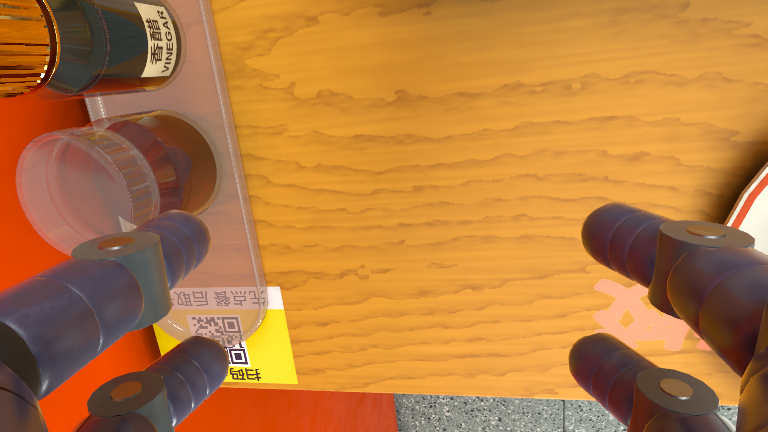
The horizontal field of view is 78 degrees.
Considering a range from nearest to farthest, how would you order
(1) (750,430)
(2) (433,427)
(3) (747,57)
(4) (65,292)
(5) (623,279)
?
(1) (750,430) → (4) (65,292) → (3) (747,57) → (5) (623,279) → (2) (433,427)

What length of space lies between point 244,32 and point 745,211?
11.44 inches

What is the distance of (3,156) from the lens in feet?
0.873

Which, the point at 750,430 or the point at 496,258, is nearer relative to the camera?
the point at 750,430

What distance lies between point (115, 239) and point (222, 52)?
202 millimetres

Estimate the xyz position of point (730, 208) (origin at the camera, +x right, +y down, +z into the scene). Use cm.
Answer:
(18.9, -0.4, 25.9)

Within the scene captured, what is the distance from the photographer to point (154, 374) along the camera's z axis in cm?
13.8

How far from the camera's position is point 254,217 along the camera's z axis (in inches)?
12.50

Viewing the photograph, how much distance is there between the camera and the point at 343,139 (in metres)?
0.289

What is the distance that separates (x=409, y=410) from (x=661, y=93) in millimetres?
1169

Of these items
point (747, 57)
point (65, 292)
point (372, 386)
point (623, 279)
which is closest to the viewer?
point (65, 292)

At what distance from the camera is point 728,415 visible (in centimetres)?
109.4

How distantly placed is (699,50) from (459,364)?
0.229m

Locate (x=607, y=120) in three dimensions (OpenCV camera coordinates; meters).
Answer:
(0.121, -0.052, 0.258)

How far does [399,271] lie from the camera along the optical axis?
309 mm

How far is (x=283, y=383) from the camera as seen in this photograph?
35.6 cm

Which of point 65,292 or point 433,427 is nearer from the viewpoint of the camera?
point 65,292

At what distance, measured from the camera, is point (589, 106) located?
25.7cm

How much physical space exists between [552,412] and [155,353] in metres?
1.070

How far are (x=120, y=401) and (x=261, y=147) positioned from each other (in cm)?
19.7

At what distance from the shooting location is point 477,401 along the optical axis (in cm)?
121.1

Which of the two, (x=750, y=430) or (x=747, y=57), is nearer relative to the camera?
(x=750, y=430)

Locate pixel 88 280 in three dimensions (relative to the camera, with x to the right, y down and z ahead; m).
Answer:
(-0.062, 0.013, 0.099)
